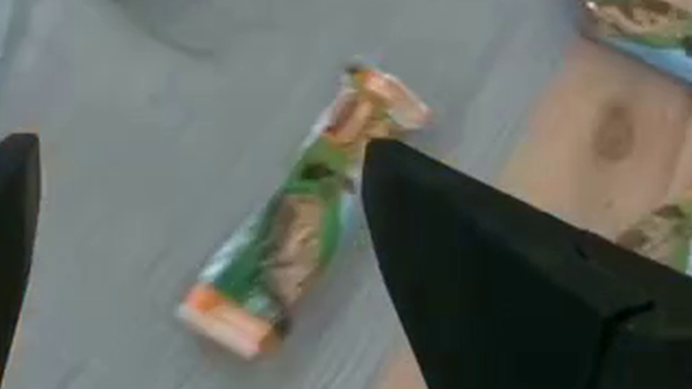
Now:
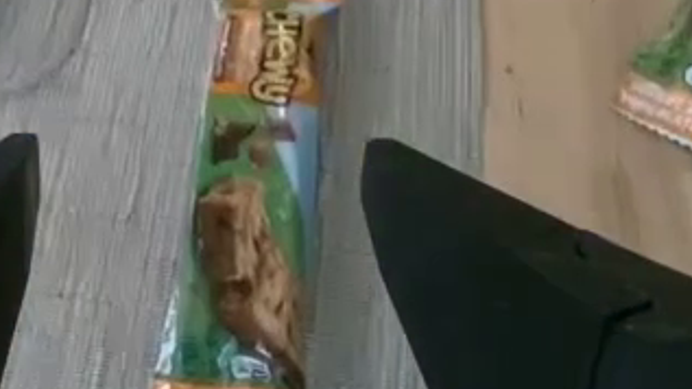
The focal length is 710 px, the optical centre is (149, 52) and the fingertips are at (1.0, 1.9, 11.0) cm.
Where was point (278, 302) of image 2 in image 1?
[301, 280]
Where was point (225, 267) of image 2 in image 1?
[277, 243]
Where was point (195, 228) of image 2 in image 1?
[270, 210]
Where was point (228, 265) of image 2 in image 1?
[279, 243]
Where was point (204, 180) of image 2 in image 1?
[288, 186]
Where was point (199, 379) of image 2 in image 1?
[230, 293]
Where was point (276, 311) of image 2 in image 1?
[297, 284]
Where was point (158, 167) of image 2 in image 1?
[256, 155]
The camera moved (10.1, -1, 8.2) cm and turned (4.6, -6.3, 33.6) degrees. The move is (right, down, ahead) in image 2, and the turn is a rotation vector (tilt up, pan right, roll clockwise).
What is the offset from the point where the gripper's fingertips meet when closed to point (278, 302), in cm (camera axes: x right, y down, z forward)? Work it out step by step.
In image 1: (301, 280)
Lens distortion: small
With the camera's turn undone = (301, 280) rotated by (-4.6, 6.3, -33.6) degrees = (511, 197)
Parallax in x = 511 - 278 = 233 px
Pixels from centre = 511 - 149 = 362 px
Depth = (focal length * move right - pixels from centre * move ahead) / parallax = (710 * 10.1 - 362 * 8.2) / 233 = (7171 - 2968.4) / 233 = 4202.6 / 233 = 18.0 cm
Right of the camera = (x - centre x) * depth / focal length = (278 - 149) * 18.0 / 710 = 3.3 cm
Down from the camera = (y - centre y) * depth / focal length = (302 - 52) * 18.0 / 710 = 6.3 cm
Offset = (right, down, depth) - fingertips = (3.3, 6.3, 18.0) - (1.0, 1.9, 11.0) = (2.3, 4.4, 7.0) cm
Between the fingers? no
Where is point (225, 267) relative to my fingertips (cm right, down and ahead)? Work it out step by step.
In image 1: (277, 243)
Lens distortion: small
With the camera's turn undone = (277, 243) rotated by (-4.6, 6.3, -33.6) degrees = (466, 177)
Parallax in x = 466 - 225 = 241 px
Pixels from centre = 466 - 149 = 317 px
Depth = (focal length * move right - pixels from centre * move ahead) / parallax = (710 * 10.1 - 317 * 8.2) / 241 = (7171 - 2599.4) / 241 = 4571.6 / 241 = 19.0 cm
Right of the camera = (x - centre x) * depth / focal length = (225 - 149) * 19.0 / 710 = 2.0 cm
Down from the camera = (y - centre y) * depth / focal length = (267 - 52) * 19.0 / 710 = 5.8 cm
Offset = (right, down, depth) - fingertips = (2.0, 5.8, 19.0) - (1.0, 1.9, 11.0) = (1.0, 3.9, 8.0) cm
Between the fingers? no
